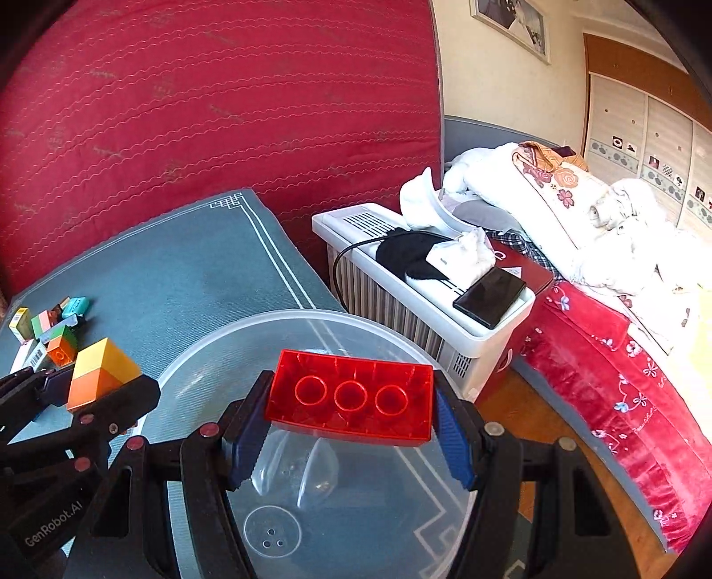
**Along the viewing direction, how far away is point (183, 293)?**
287 mm.

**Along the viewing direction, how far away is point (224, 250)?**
355 mm.

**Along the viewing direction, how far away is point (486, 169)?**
835 mm.

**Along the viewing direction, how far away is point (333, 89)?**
601 mm.

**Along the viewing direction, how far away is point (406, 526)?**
126 mm.

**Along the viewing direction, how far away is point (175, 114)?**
432 mm.

